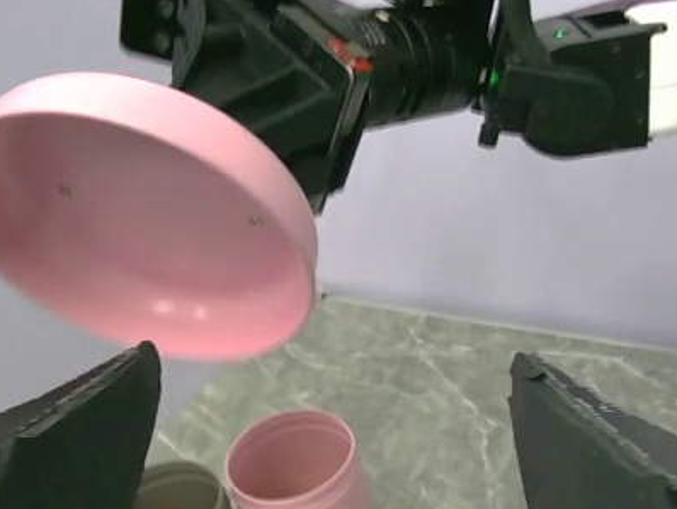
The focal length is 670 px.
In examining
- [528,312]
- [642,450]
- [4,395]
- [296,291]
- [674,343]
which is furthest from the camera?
[528,312]

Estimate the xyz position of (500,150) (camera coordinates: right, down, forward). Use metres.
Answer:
(0.202, -0.128, 0.828)

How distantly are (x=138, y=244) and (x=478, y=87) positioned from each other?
0.195m

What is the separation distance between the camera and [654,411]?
70.5cm

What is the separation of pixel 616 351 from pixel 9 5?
753 millimetres

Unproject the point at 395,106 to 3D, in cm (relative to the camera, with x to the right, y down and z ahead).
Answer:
(2.7, -6.8, 31.0)

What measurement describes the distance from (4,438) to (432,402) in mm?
725

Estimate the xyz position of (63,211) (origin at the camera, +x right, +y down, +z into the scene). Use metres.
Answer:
(-0.090, -0.014, 0.223)

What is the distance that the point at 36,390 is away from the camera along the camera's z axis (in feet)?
2.232

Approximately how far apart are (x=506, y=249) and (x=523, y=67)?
608 mm

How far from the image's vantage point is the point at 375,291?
3.441 feet

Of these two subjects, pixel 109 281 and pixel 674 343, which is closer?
pixel 109 281

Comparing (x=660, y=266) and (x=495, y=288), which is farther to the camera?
(x=495, y=288)

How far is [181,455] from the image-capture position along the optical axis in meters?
0.782

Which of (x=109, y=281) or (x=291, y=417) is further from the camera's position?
(x=291, y=417)

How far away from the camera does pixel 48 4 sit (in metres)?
0.659

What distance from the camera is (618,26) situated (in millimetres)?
323

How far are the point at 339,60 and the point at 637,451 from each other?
192mm

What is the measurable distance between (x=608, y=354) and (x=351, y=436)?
415mm

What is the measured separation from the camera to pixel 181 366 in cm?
85.7

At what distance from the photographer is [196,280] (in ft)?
0.774

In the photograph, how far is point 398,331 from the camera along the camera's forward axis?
0.924 m

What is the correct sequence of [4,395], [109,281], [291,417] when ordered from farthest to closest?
[4,395] > [291,417] > [109,281]
